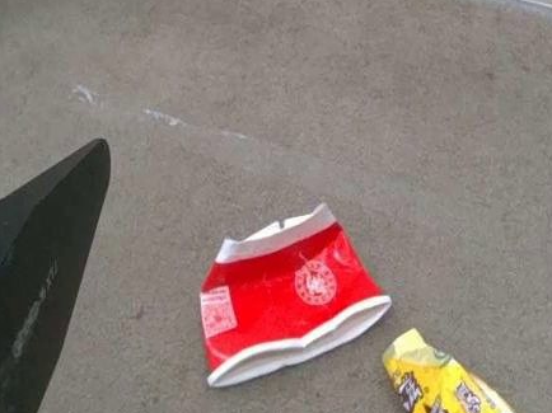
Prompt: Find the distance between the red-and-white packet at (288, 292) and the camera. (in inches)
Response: 22.1 in

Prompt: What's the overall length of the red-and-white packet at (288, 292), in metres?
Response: 0.152 m

